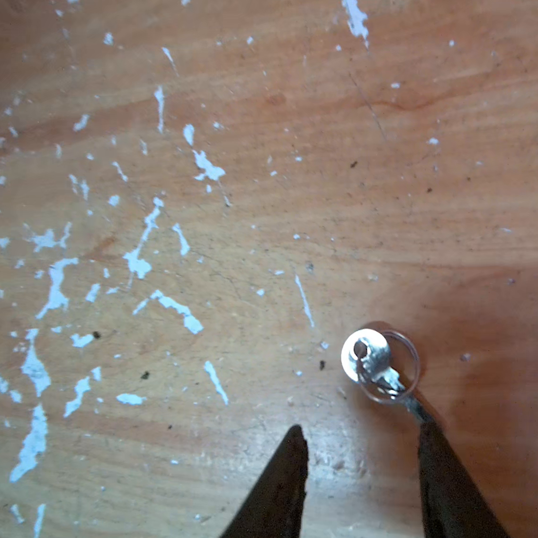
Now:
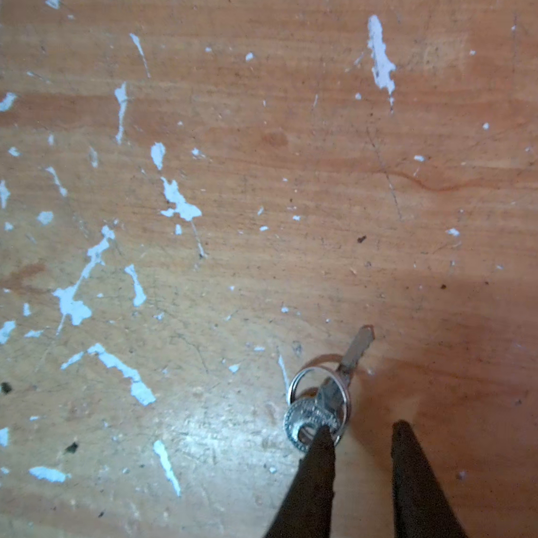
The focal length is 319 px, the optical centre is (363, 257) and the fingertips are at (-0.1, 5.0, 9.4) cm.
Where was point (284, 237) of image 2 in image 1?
[290, 177]
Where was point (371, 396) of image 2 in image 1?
[376, 298]
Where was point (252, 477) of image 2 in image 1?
[283, 382]
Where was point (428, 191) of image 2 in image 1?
[406, 111]
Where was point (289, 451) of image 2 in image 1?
[311, 355]
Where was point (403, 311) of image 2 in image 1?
[396, 218]
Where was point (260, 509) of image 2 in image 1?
[292, 409]
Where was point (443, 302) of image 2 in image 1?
[431, 204]
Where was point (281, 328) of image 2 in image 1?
[295, 252]
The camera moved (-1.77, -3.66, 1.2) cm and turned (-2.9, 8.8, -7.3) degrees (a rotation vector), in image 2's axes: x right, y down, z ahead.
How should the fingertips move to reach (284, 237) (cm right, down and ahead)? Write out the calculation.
In image 1: (290, 177)
Lens distortion: small
Corrected for the turn = (290, 177) rotated by (2.9, -8.8, 7.3) degrees = (247, 143)
Disparity in y = 143 - 237 = -94 px
Pixels from centre = 143 - 257 = -114 px
Depth = (focal length * move down - pixels from centre * move ahead) / disparity = (319 * (-3.66) - (-114) * 1.2) / (-94) = (-1167.54 - (-136.8)) / (-94) = -1030.74 / (-94) = 11.0 cm
Right of the camera = (x - centre x) * depth / focal length = (284 - 363) * 11.0 / 319 = -2.7 cm
Down from the camera = (y - centre y) * depth / focal length = (237 - 257) * 11.0 / 319 = -0.7 cm
From the fingertips = (right, down, depth) - fingertips = (-2.7, -0.7, 11.0) - (-0.1, 5.0, 9.4) = (-2.6, -5.7, 1.6) cm
Between the fingers? no
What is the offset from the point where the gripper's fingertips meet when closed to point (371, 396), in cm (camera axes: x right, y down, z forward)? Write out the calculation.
In image 1: (376, 298)
Lens distortion: small
Corrected for the turn = (376, 298) rotated by (2.9, -8.8, 7.3) degrees = (323, 280)
Disparity in y = 280 - 396 = -116 px
Pixels from centre = 280 - 257 = 23 px
Depth = (focal length * move down - pixels from centre * move ahead) / disparity = (319 * (-3.66) - 23 * 1.2) / (-116) = (-1167.54 - 27.6) / (-116) = -1195.14 / (-116) = 10.3 cm
Right of the camera ~ 0.3 cm
Down from the camera ~ 4.2 cm
From the fingertips = (right, down, depth) - fingertips = (0.3, 4.2, 10.3) - (-0.1, 5.0, 9.4) = (0.4, -0.8, 0.9) cm
Between the fingers? maybe
